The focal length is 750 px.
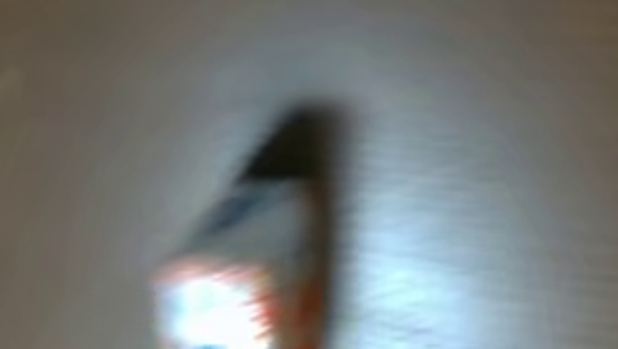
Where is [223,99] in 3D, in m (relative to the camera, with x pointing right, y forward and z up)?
(-0.024, 0.218, 0.022)

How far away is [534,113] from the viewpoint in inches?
7.72

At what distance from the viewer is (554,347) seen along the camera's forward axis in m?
0.220

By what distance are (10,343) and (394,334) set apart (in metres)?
0.137

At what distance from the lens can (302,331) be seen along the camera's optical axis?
0.220m

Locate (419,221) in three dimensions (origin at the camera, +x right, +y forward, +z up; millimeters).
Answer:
(32, 216, -13)

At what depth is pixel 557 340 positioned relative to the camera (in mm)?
219

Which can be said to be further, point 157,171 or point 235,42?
point 157,171

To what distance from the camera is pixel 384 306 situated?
23.0cm

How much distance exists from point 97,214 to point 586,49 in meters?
0.157

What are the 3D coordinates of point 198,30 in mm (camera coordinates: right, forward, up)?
(-31, 212, 41)

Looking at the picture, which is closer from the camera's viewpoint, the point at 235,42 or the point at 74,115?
the point at 235,42

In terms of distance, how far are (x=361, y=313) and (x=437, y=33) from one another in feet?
0.295

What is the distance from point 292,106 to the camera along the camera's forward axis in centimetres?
21.3

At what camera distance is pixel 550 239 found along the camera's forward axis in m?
0.208

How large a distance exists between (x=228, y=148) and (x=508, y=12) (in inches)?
3.54

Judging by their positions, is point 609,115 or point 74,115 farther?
point 74,115

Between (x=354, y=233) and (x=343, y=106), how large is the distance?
3.9cm

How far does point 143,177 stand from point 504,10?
0.392 feet

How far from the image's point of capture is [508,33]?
0.623 ft

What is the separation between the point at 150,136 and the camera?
229 millimetres
